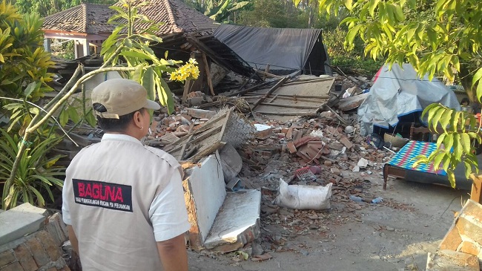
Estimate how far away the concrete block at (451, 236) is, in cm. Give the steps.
Edge pixels: (455, 224), (439, 249)
Actual size ≈ 26.9 cm
Size in pixels = √((455 − 439)² + (249 − 224)²) = 30 px
Focal length ≈ 450 px
Distance from the camera = focal length × actual size / size in pixels = 450 × 26.9 / 30 = 403.5 cm
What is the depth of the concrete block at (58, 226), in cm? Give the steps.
Edge pixels: (50, 215), (65, 241)
Actual size ≈ 24.1 cm
Size in pixels = √((65 − 50)² + (241 − 215)²) = 30 px
Distance from the camera = focal length × actual size / size in pixels = 450 × 24.1 / 30 = 361.5 cm
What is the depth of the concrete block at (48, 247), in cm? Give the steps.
Edge pixels: (40, 230), (58, 258)
Actual size ≈ 22.0 cm
Size in pixels = √((58 − 40)² + (258 − 230)²) = 33 px
Distance from the camera = focal length × actual size / size in pixels = 450 × 22.0 / 33 = 300.0 cm
